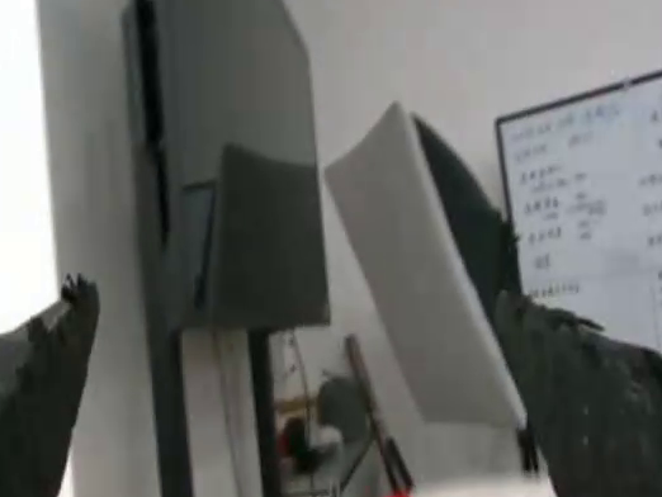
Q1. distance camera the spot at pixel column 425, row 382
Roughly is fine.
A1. 1.9 meters

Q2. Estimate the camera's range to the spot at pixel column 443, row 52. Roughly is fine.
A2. 3.1 meters

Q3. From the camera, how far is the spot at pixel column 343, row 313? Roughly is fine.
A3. 3.0 meters

